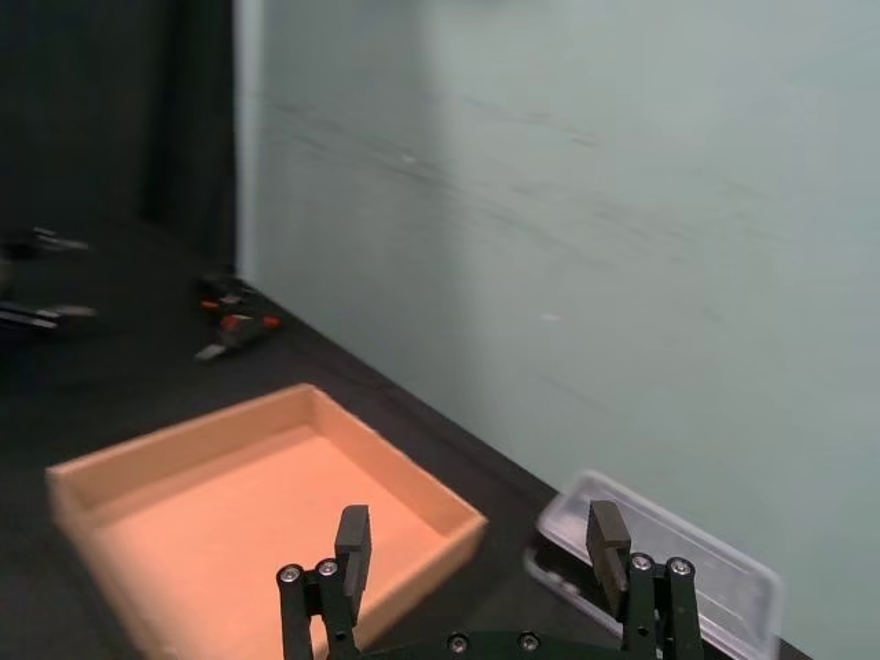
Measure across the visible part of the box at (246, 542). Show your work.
True span ≈ 21.9 cm
Opposite edges: (102, 590), (435, 480)
Span in the image = √((435 - 102)² + (590 - 480)²) = 351 px
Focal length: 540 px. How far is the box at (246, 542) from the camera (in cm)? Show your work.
Distance = focal length · true span / span in the image = 540 · 21.9 / 351 = 33.7 cm
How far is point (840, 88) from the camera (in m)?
0.513
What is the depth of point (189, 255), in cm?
76.8
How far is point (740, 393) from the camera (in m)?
0.623
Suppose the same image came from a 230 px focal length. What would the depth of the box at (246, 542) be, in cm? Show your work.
Distance = focal length · true span / span in the image = 230 · 21.9 / 351 = 14.4 cm
